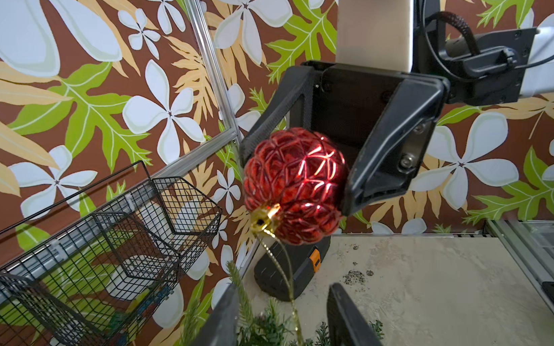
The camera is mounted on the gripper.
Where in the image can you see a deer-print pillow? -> Can't see any deer-print pillow.
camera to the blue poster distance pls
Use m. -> No blue poster visible.
